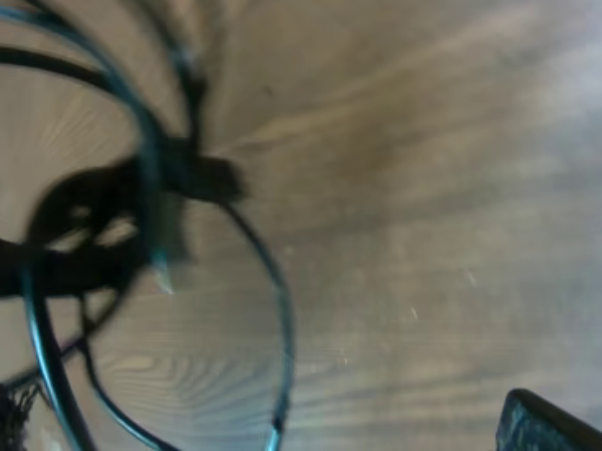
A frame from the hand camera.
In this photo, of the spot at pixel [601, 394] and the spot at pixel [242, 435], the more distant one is the spot at pixel [242, 435].
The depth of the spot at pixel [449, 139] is 10 inches.
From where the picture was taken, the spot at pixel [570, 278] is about 9 inches away.
